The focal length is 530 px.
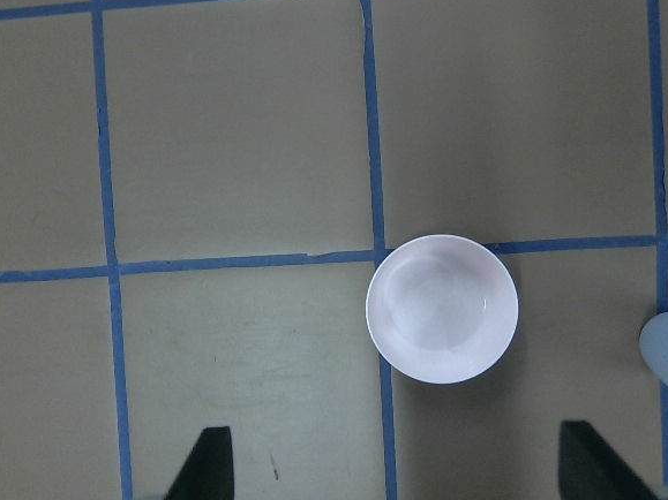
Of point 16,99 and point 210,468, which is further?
point 16,99

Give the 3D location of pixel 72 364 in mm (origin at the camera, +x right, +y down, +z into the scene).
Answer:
(-239, 105, 497)

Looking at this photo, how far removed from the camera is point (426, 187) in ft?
1.523

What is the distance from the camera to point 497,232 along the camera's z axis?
46.0 cm

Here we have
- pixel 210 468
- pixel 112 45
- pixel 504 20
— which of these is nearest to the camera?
pixel 210 468

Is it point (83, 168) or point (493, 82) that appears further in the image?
point (83, 168)

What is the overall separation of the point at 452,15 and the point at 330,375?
0.332 metres

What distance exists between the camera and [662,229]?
447 millimetres

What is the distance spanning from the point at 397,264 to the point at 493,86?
174 millimetres

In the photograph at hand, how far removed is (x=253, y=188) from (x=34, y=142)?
0.676 feet

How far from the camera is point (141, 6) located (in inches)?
18.93

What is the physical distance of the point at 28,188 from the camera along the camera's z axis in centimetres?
49.5

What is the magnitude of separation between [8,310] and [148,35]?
282mm

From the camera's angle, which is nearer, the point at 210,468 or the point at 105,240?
the point at 210,468

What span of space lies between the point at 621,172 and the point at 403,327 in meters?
0.229

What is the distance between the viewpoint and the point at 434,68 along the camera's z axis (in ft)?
1.509

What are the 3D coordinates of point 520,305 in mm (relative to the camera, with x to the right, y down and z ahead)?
(162, 49, 460)

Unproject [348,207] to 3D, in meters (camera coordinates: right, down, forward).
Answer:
(0.013, -0.037, 0.471)

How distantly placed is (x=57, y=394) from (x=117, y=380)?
0.192 feet

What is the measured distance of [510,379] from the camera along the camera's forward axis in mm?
463

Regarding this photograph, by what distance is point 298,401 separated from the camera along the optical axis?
480 millimetres

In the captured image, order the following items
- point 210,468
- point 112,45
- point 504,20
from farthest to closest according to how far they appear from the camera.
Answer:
point 112,45 > point 504,20 > point 210,468

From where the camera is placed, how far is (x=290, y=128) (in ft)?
1.551
